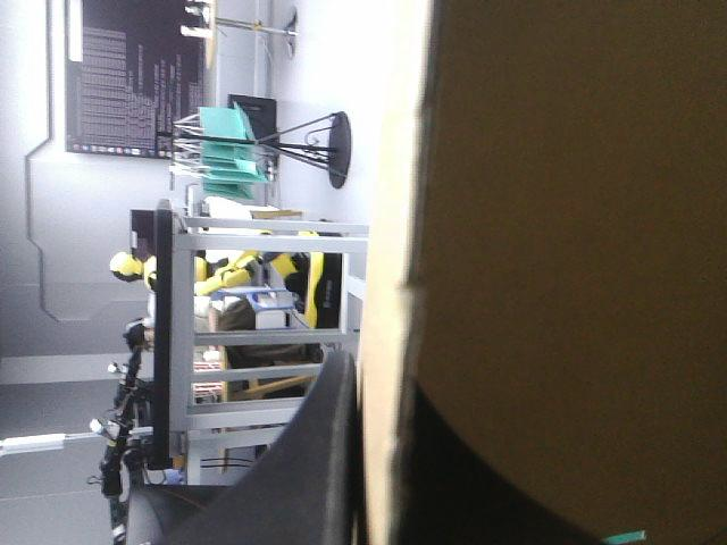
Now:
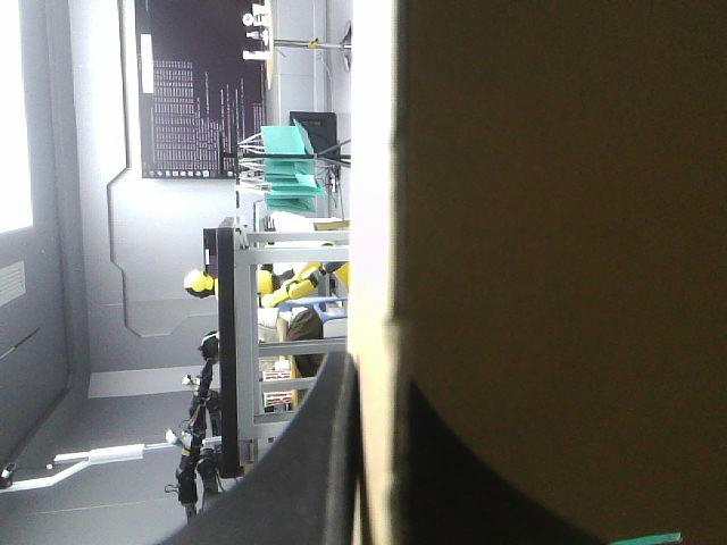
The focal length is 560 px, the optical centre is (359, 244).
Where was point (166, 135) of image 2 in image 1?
[94, 108]
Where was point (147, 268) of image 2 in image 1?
[67, 248]
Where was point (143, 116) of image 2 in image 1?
[69, 85]
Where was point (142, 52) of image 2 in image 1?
[71, 17]
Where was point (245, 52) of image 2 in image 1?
[184, 28]
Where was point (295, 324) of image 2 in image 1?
[228, 313]
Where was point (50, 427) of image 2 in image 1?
out of view
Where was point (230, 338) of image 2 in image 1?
[165, 326]
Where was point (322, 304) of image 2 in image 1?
[255, 295]
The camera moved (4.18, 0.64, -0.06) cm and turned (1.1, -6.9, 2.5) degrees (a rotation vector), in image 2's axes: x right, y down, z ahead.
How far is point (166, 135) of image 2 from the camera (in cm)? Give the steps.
Match in image 1: (94, 108)
Lens distortion: small
With the camera's turn undone = (94, 108) rotated by (-1.1, 6.9, -2.5) degrees = (168, 135)
Shift in x = 168 − 166 = 2 px, too small to triangulate
Estimated depth ≈ 589.7 cm
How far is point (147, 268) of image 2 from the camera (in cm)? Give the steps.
Match in image 1: (67, 248)
Lens distortion: small
With the camera's turn undone = (67, 248) rotated by (-1.1, 6.9, -2.5) degrees = (149, 269)
Shift in x = 149 − 147 = 2 px, too small to triangulate
Estimated depth ≈ 602.1 cm
